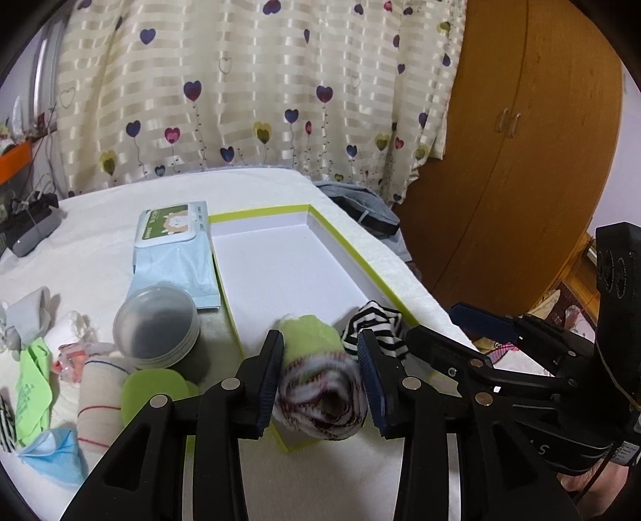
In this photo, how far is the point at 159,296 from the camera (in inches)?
6.17

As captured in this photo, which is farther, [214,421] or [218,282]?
[218,282]

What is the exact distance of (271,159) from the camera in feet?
2.403

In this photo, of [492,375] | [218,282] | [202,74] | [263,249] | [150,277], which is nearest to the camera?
[492,375]

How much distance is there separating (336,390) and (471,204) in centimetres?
94.4

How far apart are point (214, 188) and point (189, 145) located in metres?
0.317

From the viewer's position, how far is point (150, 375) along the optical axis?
0.113 m

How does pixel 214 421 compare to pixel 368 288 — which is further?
pixel 368 288

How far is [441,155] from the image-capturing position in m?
0.834

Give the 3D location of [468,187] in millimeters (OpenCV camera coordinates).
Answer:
(564, -322, 780)

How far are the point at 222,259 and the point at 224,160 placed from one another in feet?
1.568

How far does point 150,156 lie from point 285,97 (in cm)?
41.9

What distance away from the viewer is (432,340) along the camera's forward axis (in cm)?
12.3

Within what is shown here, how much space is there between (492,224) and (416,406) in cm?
91.5

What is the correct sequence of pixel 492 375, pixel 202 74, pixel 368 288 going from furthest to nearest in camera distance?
pixel 202 74 > pixel 368 288 > pixel 492 375

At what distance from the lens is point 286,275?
282mm

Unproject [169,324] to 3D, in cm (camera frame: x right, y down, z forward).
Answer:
(-10.4, 3.6, 14.6)

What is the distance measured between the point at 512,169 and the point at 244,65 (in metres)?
0.895

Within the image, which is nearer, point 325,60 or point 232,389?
point 232,389

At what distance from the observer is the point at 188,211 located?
0.239 meters

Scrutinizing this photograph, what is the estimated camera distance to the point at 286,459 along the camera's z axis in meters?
0.139

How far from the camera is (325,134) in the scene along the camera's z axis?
79.2 cm

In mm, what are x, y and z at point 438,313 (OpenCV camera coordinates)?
(146, 50, 278)
